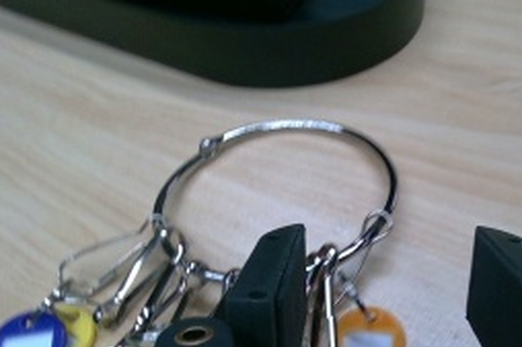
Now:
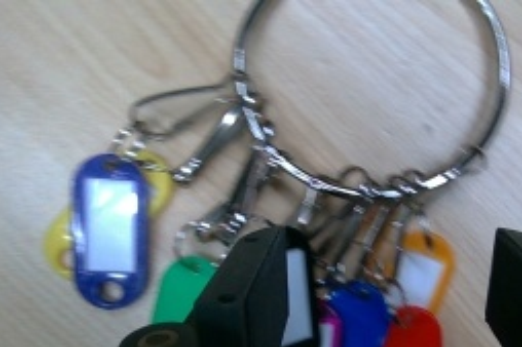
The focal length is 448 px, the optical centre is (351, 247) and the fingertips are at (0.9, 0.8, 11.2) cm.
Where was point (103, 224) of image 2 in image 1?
out of view
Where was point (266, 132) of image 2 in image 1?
[180, 249]
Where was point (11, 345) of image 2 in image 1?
out of view
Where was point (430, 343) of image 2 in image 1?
out of view
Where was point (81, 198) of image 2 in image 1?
out of view
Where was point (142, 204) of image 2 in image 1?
out of view
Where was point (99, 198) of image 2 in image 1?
out of view
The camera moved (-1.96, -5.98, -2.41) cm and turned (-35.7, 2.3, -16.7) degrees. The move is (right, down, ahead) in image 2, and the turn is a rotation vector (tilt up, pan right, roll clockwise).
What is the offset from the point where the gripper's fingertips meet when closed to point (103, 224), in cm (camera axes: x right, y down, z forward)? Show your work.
Match in image 1: out of view, so can't triangulate
Depth ≈ 13.1 cm
Right of the camera = (x - centre x) * depth / focal length = (103 - 351) * 13.1 / 448 = -7.3 cm
Down from the camera = (y - centre y) * depth / focal length = (224 - 247) * 13.1 / 448 = -0.7 cm
Offset = (right, down, depth) - fingertips = (-7.3, -0.7, 13.1) - (0.9, 0.8, 11.2) = (-8.2, -1.5, 1.9) cm
If I closed now, would that point be between the fingertips? no
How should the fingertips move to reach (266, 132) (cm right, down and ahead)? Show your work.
Match in image 1: (180, 249)
Lens distortion: small
Corrected for the turn = (180, 249) rotated by (35.7, -2.3, 16.7) degrees = (166, -147)
Shift in y = -147 - 132 = -279 px
Pixels from centre = -147 - 247 = -394 px
Depth = (focal length * move down - pixels from centre * move ahead) / shift = (448 * (-5.98) - (-394) * (-2.41)) / (-279) = (-2679.04 - 949.54) / (-279) = -3628.58 / (-279) = 13.0 cm
Right of the camera = (x - centre x) * depth / focal length = (266 - 351) * 13.0 / 448 = -2.5 cm
Down from the camera = (y - centre y) * depth / focal length = (132 - 247) * 13.0 / 448 = -3.3 cm
Offset = (right, down, depth) - fingertips = (-2.5, -3.3, 13.0) - (0.9, 0.8, 11.2) = (-3.4, -4.1, 1.8) cm
If I closed now, would that point be between the fingertips? no
